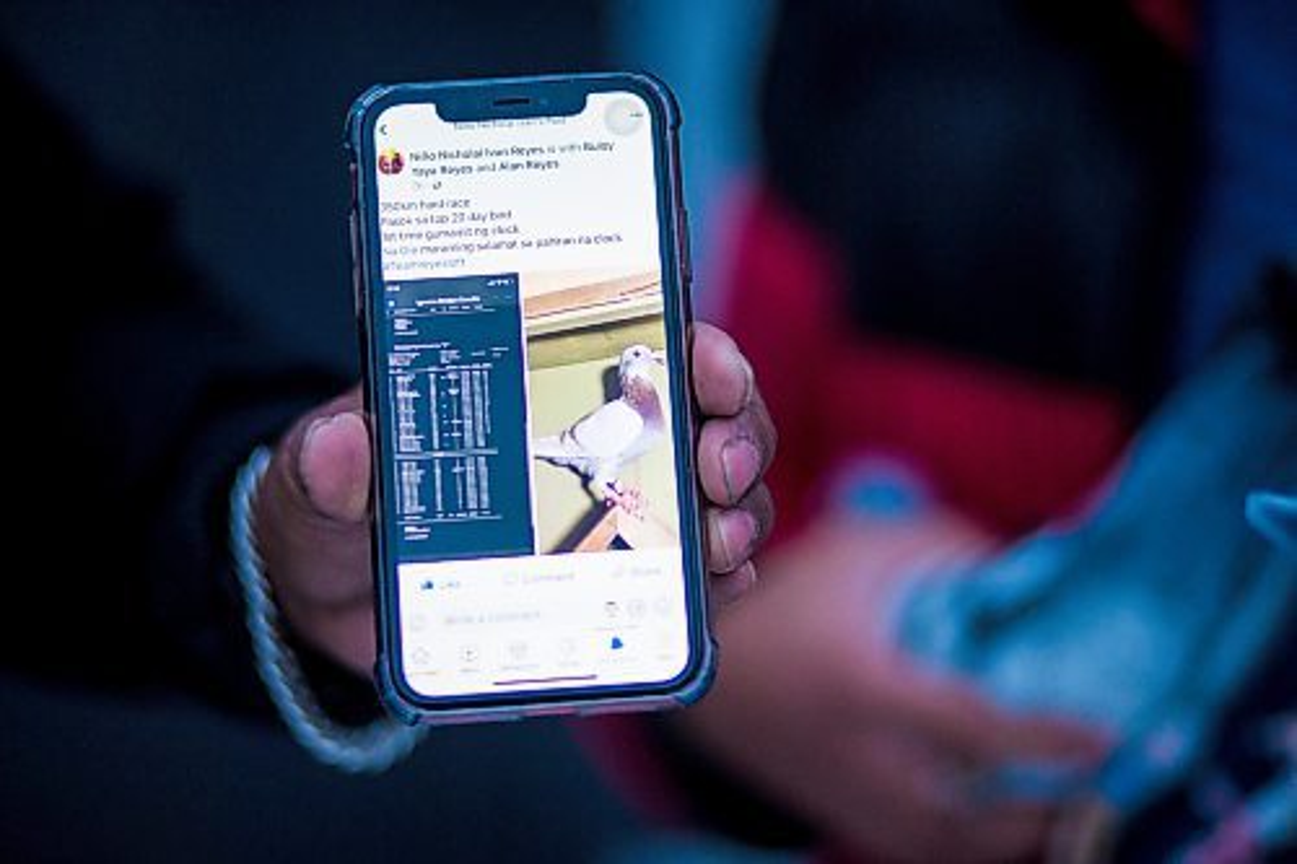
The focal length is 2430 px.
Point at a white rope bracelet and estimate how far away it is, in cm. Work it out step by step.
Position in the image: (286, 665)
Edge pixels: (234, 481), (359, 771)
Size in the image = √((359 − 234)² + (771 − 481)²) = 316 px
Physical size ≈ 7.7 cm
Distance = focal length × physical size / size in the image = 2430 × 7.7 / 316 = 59.2 cm
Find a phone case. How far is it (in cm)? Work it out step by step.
Position in the image: (683, 416)
Edge pixels: (522, 79), (553, 712)
Size in the image = √((553 − 522)² + (712 − 79)²) = 634 px
Physical size ≈ 14.6 cm
Distance = focal length × physical size / size in the image = 2430 × 14.6 / 634 = 56.0 cm
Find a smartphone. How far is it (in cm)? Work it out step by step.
Position in the image: (530, 395)
Edge pixels: (509, 79), (551, 712)
Size in the image = √((551 − 509)² + (712 − 79)²) = 634 px
Physical size ≈ 14.7 cm
Distance = focal length × physical size / size in the image = 2430 × 14.7 / 634 = 56.3 cm
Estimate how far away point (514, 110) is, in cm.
57.1
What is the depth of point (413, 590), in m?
0.563
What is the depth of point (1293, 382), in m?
0.678
